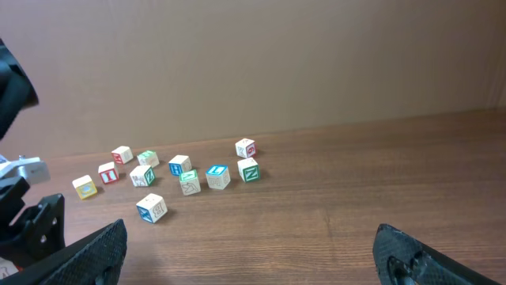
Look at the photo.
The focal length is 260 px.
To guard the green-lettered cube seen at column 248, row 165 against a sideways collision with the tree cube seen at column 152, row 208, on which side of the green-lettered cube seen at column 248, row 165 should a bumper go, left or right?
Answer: left
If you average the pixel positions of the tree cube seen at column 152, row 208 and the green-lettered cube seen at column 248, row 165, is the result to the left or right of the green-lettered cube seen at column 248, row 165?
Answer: left
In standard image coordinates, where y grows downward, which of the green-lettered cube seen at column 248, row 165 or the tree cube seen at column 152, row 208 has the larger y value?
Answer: the tree cube
